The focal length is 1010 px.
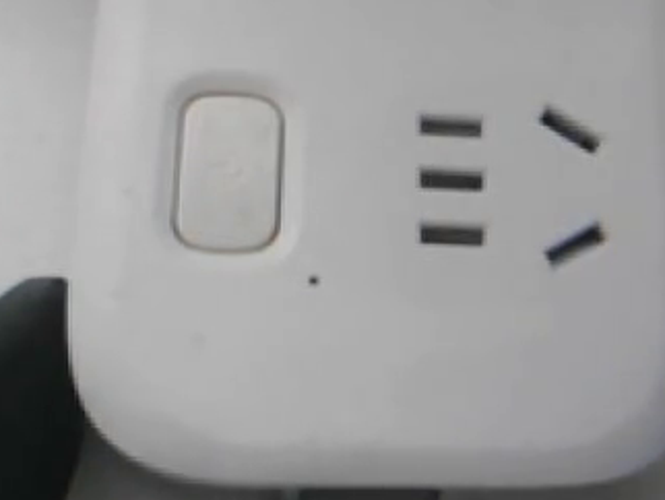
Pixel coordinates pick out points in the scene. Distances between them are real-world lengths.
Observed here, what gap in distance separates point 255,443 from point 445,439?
0.058 ft

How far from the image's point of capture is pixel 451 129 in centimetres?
10.7

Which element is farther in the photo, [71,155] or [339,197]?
[71,155]

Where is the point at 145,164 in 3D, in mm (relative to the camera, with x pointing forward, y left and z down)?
(101, 18, -8)

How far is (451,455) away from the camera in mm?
98

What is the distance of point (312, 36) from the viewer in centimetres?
10.5

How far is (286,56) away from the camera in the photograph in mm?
104

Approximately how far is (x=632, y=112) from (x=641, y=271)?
0.69 inches

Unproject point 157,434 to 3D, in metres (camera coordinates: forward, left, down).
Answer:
(0.096, 0.016, 0.017)

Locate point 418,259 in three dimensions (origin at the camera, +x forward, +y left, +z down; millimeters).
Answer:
(101, -8, 1)

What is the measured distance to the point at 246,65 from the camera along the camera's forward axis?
0.340ft

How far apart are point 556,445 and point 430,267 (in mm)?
20

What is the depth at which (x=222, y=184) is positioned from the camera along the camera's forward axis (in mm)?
101

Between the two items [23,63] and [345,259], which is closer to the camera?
[345,259]

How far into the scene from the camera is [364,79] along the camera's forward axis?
105 millimetres

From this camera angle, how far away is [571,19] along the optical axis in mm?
109

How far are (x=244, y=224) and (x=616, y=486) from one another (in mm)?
60

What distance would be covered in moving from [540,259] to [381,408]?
2.2cm

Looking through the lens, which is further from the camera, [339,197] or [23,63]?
[23,63]

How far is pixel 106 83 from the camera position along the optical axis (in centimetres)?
10.3
